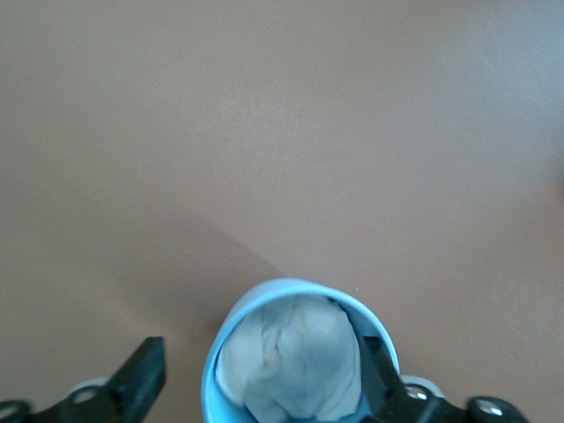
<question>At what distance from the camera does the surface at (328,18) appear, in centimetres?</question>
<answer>23.8 cm</answer>
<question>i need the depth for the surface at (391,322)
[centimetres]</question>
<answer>23.7 cm</answer>
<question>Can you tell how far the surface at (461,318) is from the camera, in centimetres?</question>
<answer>23.8 cm</answer>
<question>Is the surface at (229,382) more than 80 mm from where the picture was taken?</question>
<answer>yes</answer>
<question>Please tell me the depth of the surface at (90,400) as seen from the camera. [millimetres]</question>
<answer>102 mm</answer>
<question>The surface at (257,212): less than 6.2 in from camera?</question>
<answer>no</answer>
